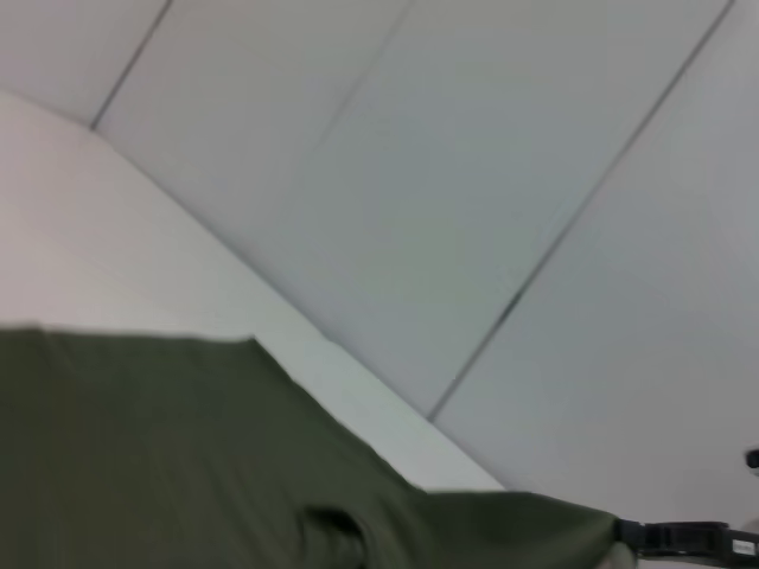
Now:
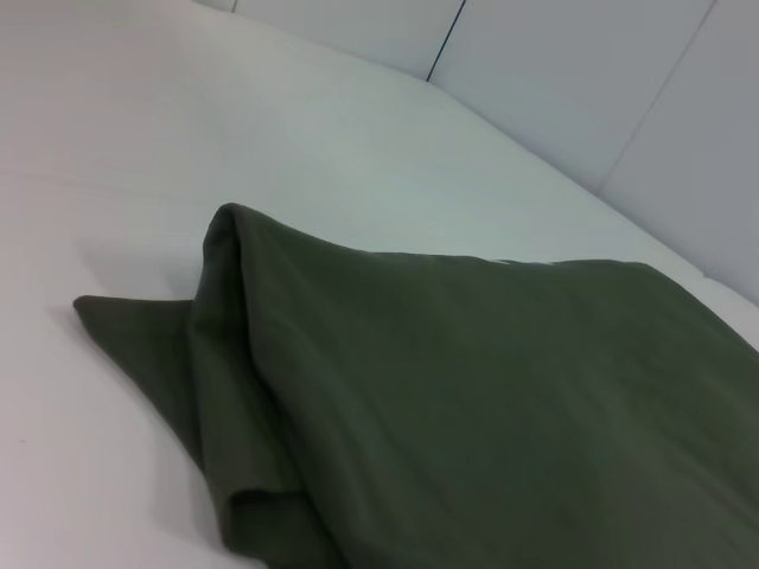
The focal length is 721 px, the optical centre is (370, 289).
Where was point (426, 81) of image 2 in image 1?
[90, 129]
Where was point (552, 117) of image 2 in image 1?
[208, 184]
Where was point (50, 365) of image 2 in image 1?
out of view
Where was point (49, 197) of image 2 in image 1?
out of view
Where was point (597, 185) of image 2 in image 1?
[244, 250]
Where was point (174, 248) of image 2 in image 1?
out of view
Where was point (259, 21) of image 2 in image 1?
out of view
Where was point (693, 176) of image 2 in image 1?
[319, 249]
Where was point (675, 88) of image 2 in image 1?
[309, 174]
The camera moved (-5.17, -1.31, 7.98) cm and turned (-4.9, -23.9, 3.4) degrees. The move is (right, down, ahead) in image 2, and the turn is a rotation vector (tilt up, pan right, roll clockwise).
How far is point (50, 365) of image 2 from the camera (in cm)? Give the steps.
Same point in image 1: out of view, so can't triangulate
Depth by eye ≈ 25.4 cm
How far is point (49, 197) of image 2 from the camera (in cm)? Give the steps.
Same point in image 1: out of view, so can't triangulate
Depth by eye ≈ 35.4 cm
